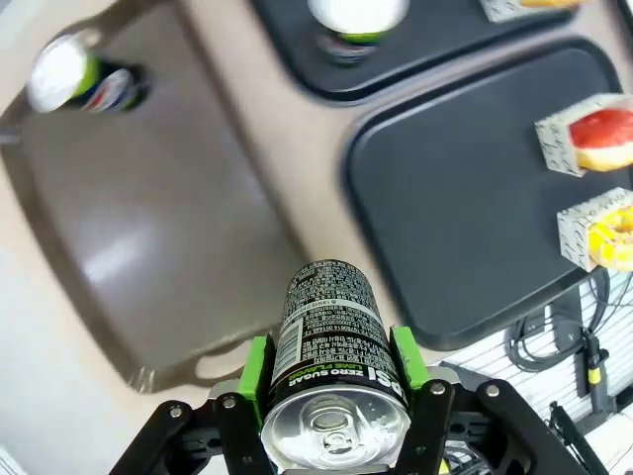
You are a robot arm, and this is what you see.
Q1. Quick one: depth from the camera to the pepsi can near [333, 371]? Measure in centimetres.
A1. 11.4cm

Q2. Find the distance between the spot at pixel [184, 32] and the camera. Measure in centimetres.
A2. 28.5cm

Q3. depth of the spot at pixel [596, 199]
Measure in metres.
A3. 0.315m

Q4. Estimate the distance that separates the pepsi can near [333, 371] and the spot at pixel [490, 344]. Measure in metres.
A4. 0.557m

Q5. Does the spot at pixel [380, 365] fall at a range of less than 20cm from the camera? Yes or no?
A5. Yes

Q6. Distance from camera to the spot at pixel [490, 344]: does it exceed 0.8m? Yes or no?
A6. No

